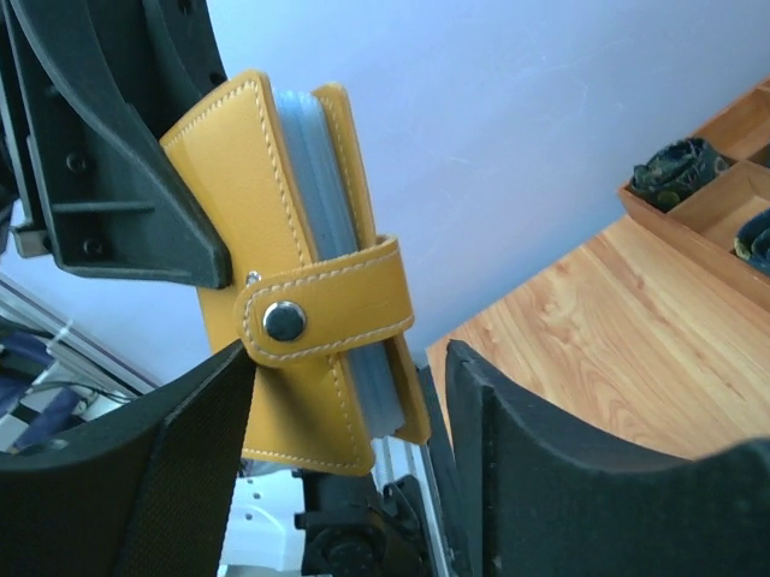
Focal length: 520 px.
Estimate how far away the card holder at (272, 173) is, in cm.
12.7
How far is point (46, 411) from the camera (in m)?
0.676
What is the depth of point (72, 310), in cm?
65.3
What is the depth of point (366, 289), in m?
0.121
